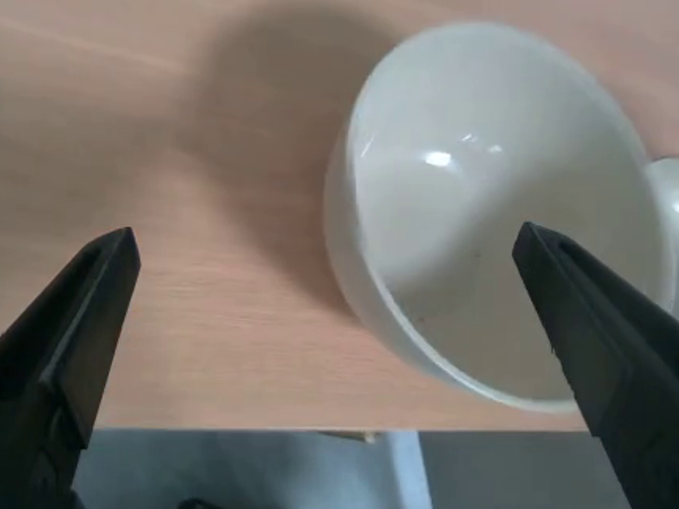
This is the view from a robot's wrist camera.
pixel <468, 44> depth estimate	201 mm
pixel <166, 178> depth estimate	193 mm
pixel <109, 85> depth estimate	189 mm
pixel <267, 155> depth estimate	215 mm
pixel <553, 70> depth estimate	216 mm
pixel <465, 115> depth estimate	229 mm
